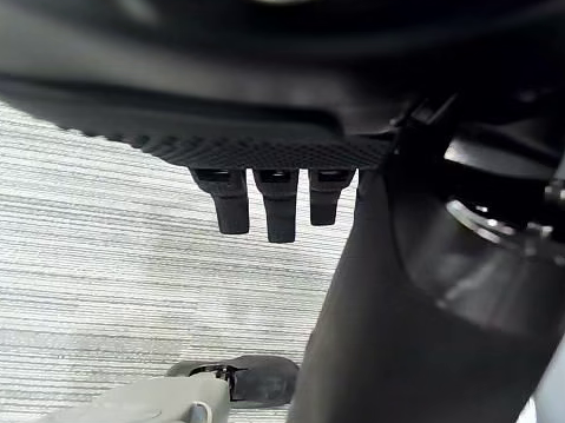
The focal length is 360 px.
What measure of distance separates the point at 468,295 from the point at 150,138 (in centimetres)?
6.6

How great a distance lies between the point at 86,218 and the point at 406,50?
61.3cm

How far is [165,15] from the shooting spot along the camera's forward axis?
5.0cm

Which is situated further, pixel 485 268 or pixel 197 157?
pixel 197 157

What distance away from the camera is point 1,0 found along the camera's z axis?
1.99 inches

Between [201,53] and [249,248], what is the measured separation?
1.835 ft

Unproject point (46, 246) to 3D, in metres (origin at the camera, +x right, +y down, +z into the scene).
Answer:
(-0.333, 0.051, 0.563)

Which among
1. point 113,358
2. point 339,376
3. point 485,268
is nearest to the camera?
point 485,268

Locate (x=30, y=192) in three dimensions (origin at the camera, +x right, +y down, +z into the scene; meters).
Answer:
(-0.365, -0.028, 0.579)

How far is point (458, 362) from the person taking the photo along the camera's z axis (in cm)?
5.4

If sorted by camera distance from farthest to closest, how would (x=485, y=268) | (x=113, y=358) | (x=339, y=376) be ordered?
1. (x=113, y=358)
2. (x=339, y=376)
3. (x=485, y=268)

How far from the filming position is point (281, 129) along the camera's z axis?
0.067 meters

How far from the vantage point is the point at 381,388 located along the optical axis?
63 millimetres

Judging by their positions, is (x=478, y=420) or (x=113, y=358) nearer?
(x=478, y=420)

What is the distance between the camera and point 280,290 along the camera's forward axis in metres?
0.594

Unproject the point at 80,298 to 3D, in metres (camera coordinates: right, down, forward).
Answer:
(-0.281, 0.124, 0.552)

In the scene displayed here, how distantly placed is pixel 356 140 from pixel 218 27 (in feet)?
0.100

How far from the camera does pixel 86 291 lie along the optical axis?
1.820 feet

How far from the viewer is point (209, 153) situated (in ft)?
0.280

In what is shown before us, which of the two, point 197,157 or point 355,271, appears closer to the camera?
point 355,271

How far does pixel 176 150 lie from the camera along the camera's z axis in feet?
0.275

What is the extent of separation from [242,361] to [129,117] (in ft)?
1.779
